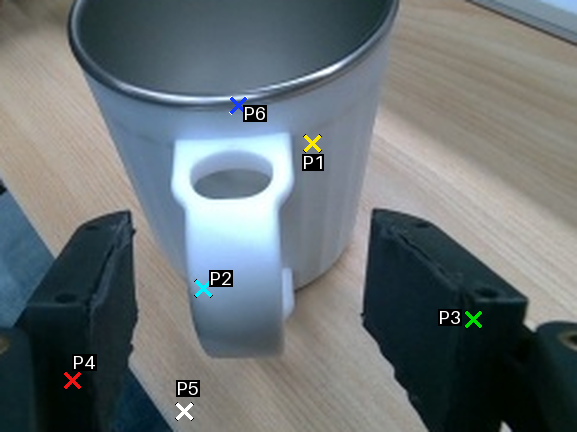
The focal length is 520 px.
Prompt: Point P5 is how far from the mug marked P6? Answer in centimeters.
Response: 10.9 centimetres

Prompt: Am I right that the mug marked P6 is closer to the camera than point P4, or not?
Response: no

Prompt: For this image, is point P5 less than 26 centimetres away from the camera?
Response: yes

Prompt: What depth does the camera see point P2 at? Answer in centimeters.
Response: 10.5 centimetres

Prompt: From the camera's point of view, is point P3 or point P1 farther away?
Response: point P1

